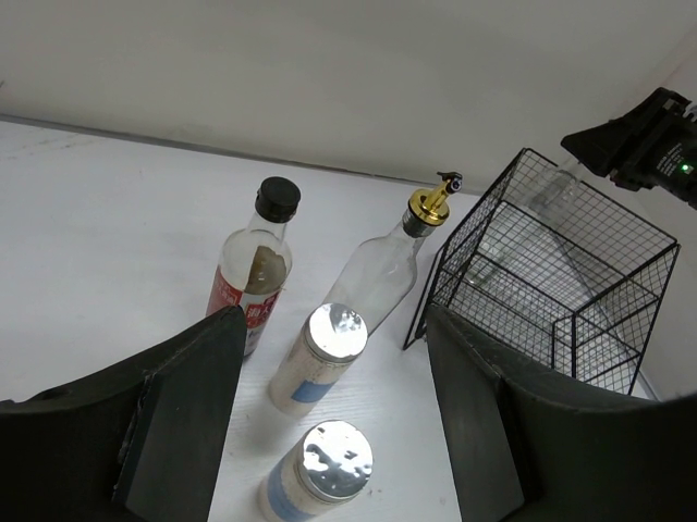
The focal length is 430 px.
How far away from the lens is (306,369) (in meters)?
0.396

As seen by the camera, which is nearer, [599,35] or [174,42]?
[174,42]

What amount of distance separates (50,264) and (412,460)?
0.465 m

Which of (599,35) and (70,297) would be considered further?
(599,35)

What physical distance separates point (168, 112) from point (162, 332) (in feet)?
1.134

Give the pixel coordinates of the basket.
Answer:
[555, 288]

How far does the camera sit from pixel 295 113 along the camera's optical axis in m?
0.685

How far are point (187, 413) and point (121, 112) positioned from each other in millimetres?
648

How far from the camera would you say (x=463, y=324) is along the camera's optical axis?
0.120 m

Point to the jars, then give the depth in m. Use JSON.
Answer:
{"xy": [322, 473], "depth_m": 0.310}

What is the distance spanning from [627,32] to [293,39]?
571 millimetres

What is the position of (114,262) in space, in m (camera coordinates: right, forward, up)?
(-0.279, 0.498, 0.005)

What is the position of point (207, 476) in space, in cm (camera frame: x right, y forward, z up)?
(-3.7, 10.8, -5.3)

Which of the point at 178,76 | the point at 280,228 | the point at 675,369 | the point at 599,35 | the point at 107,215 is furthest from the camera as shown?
the point at 675,369

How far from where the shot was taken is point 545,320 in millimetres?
730

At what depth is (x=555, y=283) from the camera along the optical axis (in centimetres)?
82.1

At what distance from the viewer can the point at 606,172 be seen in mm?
460

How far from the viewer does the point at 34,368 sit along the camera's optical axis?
0.403 metres

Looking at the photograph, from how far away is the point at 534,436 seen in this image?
0.216ft
